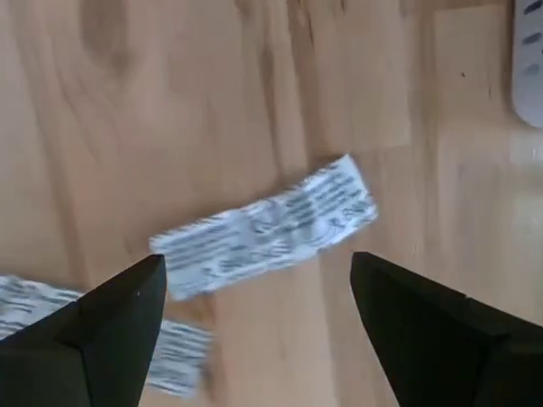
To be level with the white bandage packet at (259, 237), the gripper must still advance 1.2 inches.
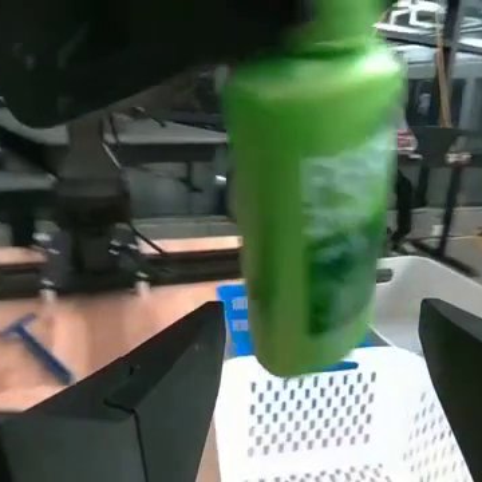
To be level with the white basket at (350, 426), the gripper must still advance 6.2 inches.
